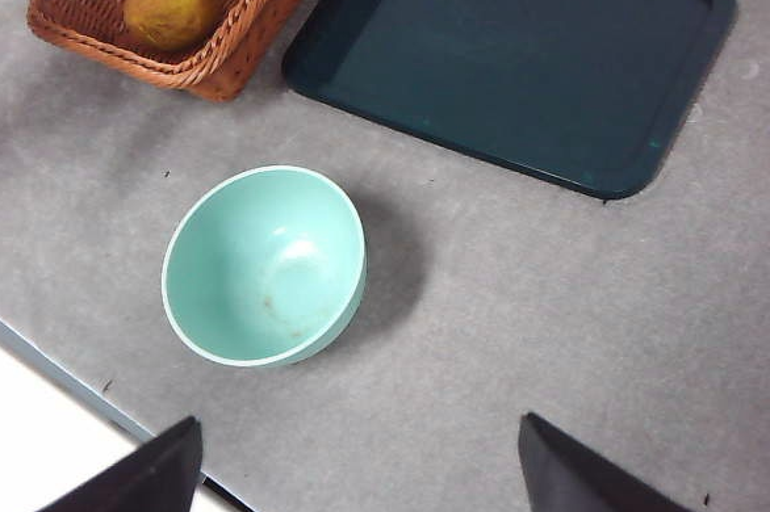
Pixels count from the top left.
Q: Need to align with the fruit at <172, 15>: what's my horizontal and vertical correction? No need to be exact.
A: 0.14 meters left, 0.10 meters up
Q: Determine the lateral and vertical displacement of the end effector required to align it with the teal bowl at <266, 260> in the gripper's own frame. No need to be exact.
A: 0.06 meters left, 0.05 meters down
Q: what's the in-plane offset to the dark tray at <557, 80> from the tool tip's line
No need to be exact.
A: 0.12 meters right, 0.06 meters up
